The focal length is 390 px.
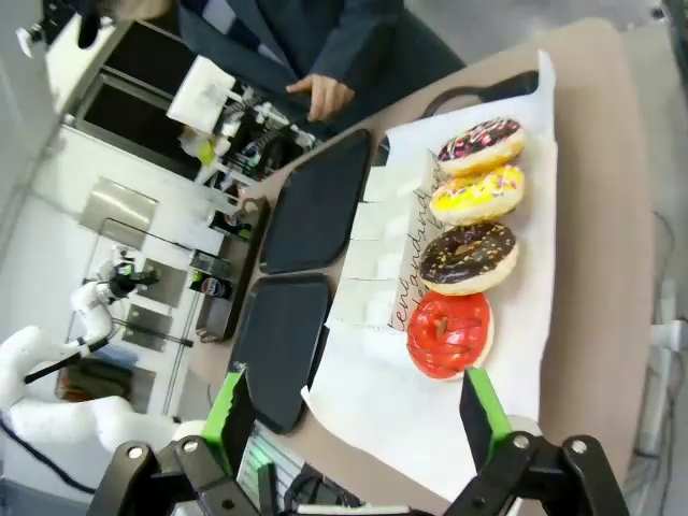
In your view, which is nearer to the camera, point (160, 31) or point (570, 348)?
point (570, 348)

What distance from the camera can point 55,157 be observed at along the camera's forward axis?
320.5 cm

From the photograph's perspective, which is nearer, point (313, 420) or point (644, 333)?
point (644, 333)

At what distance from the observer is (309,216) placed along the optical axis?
74.9 centimetres

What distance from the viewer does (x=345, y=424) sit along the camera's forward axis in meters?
0.399

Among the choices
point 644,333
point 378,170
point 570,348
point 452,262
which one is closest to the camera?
point 644,333

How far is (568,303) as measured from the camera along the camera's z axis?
0.291 m

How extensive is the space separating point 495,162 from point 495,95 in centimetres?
13.5

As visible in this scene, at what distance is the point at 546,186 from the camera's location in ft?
0.964

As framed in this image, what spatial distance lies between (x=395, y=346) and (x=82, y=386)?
4.421 metres

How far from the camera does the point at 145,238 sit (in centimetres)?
388.3

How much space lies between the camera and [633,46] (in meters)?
1.080

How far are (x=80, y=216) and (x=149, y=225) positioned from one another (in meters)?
0.813

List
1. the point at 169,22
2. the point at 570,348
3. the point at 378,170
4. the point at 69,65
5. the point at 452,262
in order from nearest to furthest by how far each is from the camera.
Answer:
the point at 570,348 < the point at 452,262 < the point at 378,170 < the point at 69,65 < the point at 169,22

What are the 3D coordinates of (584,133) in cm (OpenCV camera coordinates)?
(24.0, -13.2, 32.3)

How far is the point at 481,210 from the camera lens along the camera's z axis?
33.9 cm

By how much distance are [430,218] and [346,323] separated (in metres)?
0.155

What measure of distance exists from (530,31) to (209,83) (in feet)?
8.140

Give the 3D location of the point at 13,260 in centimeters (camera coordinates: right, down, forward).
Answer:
(-345.5, -5.3, 299.5)

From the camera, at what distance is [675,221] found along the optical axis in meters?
0.850

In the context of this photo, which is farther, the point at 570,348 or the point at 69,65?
the point at 69,65

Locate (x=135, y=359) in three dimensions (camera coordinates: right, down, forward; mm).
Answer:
(-2343, 1053, 3849)

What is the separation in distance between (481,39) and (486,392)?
2112 millimetres
